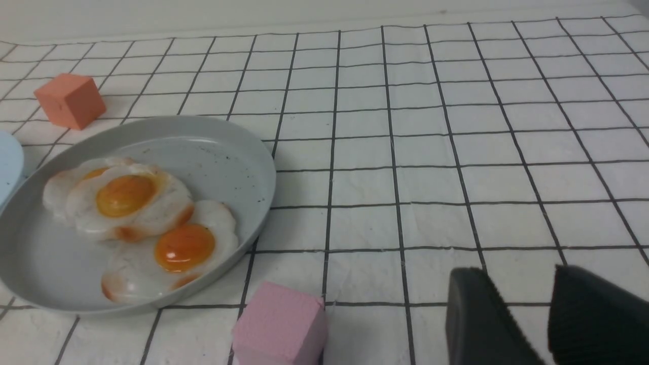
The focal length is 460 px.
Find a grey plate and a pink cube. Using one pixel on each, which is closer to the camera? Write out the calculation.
Grey plate: pixel (222, 152), depth: about 37.5 cm
Pink cube: pixel (281, 324), depth: about 22.0 cm
Comparison: 22.0 < 37.5
Closer: pink cube
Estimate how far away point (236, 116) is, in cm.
41.6
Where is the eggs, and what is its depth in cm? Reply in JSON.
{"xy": [127, 194], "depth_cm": 31.3}
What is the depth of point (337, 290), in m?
0.274
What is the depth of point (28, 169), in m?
0.378
